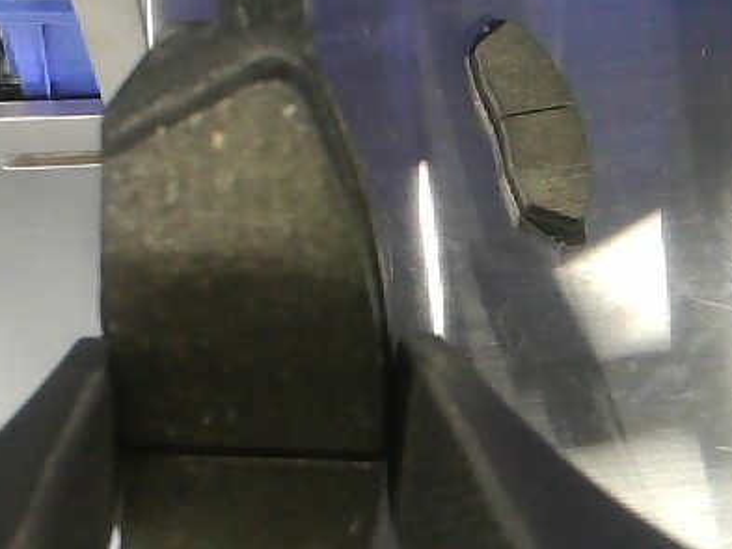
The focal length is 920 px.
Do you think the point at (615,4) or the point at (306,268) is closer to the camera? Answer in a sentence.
Pretty sure it's the point at (306,268).
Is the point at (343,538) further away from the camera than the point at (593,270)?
no
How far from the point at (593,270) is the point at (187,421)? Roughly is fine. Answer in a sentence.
The distance is about 0.29 metres.
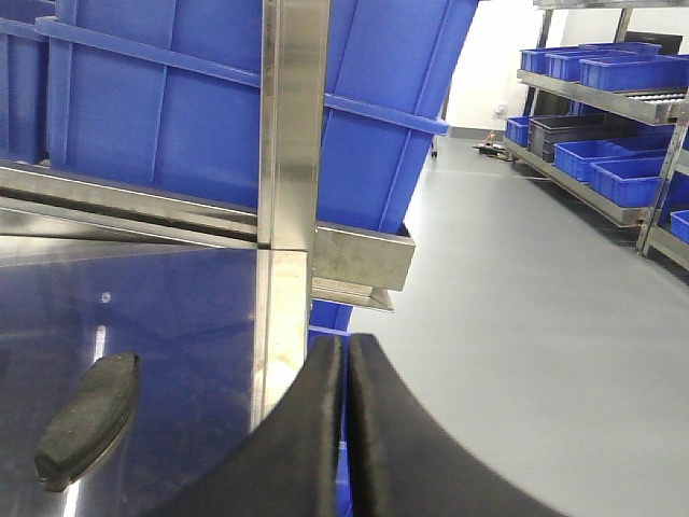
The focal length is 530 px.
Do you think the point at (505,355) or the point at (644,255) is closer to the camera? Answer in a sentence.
Pretty sure it's the point at (505,355).
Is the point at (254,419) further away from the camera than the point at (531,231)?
no
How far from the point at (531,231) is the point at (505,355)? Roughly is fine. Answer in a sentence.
The distance is about 1.43 metres.
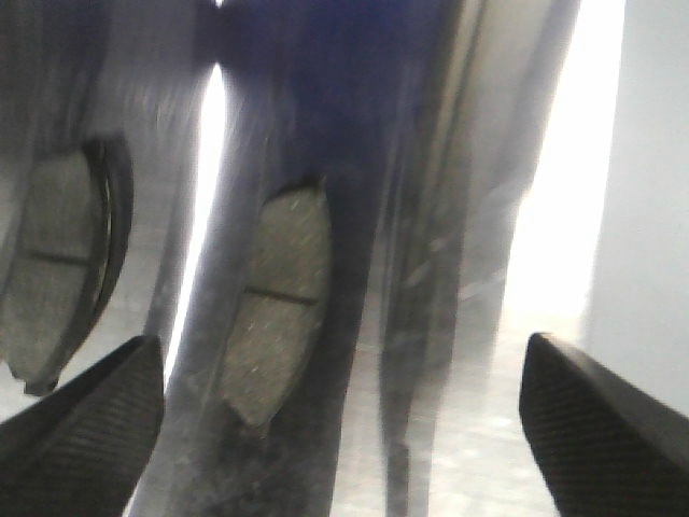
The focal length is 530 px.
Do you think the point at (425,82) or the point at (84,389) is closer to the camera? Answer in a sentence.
Pretty sure it's the point at (84,389).
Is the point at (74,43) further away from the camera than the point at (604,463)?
yes
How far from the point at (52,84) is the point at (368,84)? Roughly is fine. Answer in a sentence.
The distance is about 0.16 metres.
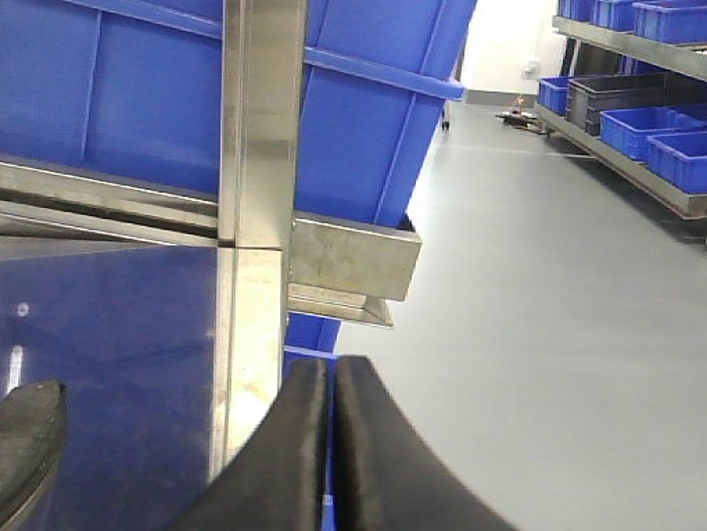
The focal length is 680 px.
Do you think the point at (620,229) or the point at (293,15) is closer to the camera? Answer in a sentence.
Pretty sure it's the point at (293,15).
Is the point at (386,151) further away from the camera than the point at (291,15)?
yes
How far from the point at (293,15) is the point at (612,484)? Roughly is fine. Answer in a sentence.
The distance is about 1.54 metres.
